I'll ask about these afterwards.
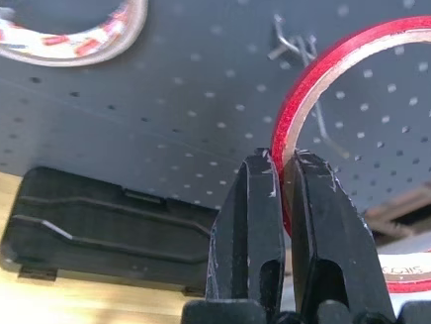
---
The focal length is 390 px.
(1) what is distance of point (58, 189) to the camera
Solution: 34 centimeters
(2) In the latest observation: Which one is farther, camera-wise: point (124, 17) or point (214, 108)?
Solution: point (214, 108)
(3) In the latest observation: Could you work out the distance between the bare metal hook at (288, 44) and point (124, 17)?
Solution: 9 centimeters
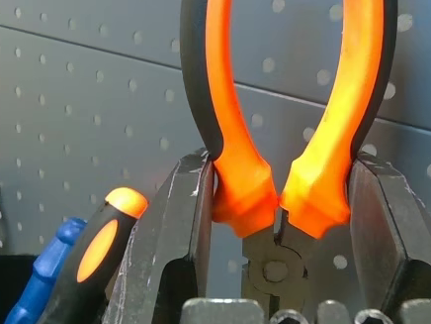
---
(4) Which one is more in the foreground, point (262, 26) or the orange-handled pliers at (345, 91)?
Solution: the orange-handled pliers at (345, 91)
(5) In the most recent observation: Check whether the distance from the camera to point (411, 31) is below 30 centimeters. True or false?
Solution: true
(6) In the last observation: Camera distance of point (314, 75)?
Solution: 16 centimeters
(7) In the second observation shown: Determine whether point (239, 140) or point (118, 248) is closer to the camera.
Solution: point (239, 140)
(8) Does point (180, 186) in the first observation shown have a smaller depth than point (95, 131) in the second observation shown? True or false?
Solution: false
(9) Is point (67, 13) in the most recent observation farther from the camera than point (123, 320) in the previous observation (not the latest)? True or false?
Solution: false
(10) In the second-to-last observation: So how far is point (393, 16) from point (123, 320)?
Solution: 32 centimeters
